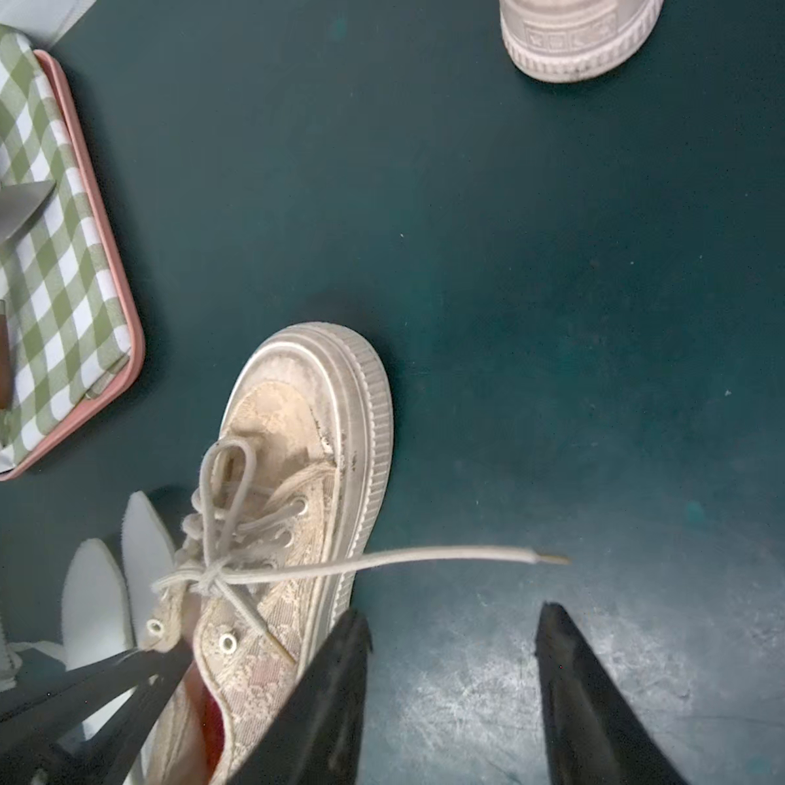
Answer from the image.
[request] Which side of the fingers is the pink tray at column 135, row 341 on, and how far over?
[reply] left: 232 millimeters
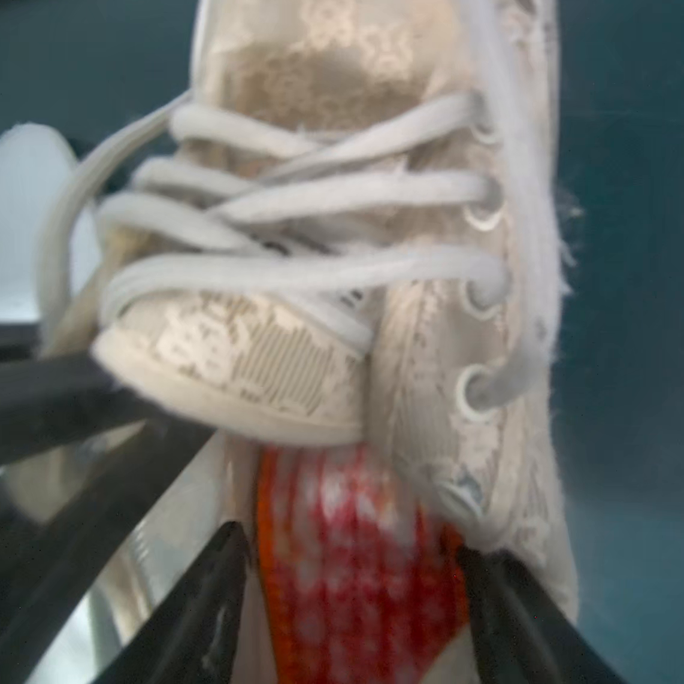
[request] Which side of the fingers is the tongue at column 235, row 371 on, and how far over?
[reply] left: 18 millimeters
